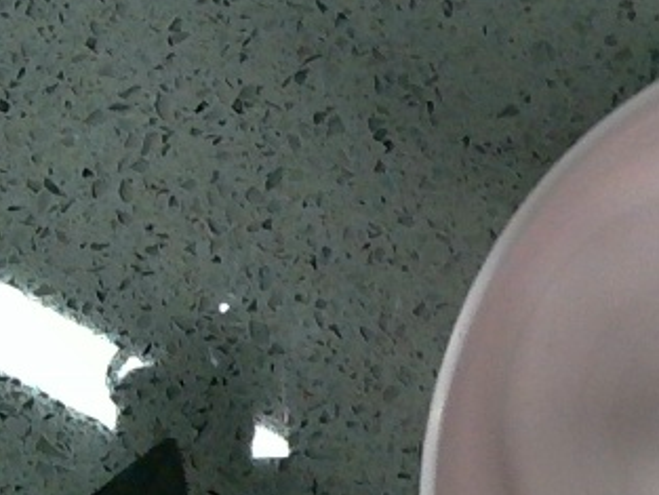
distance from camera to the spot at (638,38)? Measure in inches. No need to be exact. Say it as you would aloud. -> five inches
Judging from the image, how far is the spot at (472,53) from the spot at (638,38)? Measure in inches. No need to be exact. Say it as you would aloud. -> one inch
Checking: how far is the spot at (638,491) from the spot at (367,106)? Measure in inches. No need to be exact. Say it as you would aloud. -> three inches
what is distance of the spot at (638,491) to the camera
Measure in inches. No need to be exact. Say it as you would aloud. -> five inches
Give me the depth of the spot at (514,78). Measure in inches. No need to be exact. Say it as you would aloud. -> five inches
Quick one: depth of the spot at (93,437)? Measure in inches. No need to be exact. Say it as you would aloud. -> five inches
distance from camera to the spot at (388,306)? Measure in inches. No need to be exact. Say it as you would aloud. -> five inches
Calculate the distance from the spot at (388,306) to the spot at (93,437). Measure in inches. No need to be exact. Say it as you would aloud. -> two inches
